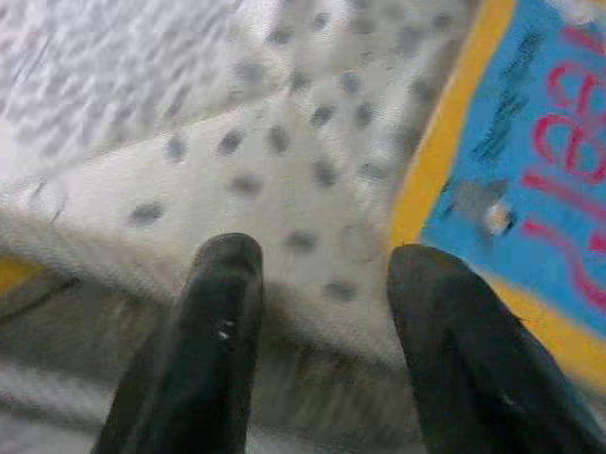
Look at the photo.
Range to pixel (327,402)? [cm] Its depth is about 11 centimeters.
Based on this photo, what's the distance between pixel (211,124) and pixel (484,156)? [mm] roughly 78 millimeters
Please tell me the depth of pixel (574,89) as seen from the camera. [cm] It's about 15 centimeters away.
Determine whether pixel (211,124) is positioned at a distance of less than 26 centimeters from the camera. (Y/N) Y
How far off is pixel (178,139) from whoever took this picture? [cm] Somewhere near 12 centimeters.
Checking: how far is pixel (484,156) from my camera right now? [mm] Depth: 131 millimeters.
